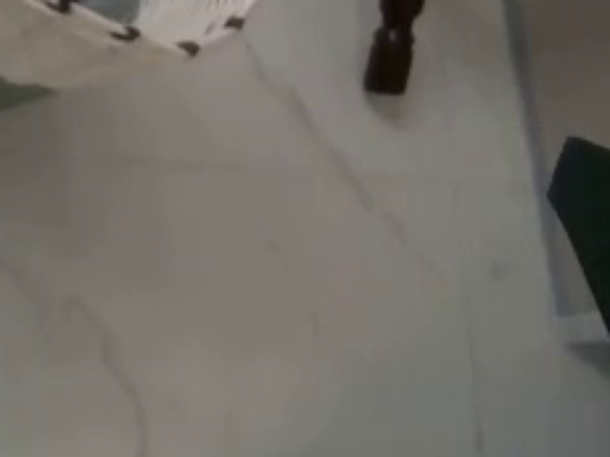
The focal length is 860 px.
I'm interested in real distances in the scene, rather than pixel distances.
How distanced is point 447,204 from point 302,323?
27.9cm

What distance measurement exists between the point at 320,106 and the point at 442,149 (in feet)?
0.65

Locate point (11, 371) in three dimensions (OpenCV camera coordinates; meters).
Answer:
(-0.280, 0.137, 0.791)

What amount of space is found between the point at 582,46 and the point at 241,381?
25.77 inches

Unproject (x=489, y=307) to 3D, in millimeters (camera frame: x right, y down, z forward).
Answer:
(232, 101, 1174)

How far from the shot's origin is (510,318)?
119.5 centimetres

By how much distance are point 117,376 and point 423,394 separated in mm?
409

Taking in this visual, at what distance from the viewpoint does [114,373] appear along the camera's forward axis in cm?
85.3

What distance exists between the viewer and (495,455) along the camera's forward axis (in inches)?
45.23

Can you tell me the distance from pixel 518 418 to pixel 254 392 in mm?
407

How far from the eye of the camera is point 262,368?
0.96 metres

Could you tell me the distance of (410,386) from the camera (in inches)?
42.50

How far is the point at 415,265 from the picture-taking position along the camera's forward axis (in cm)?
110.7

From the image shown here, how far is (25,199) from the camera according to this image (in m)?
0.81

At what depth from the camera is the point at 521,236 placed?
1.23m

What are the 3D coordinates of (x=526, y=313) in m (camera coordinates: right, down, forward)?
(0.287, 0.111, 1.214)

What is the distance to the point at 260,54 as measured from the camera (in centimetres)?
100.2
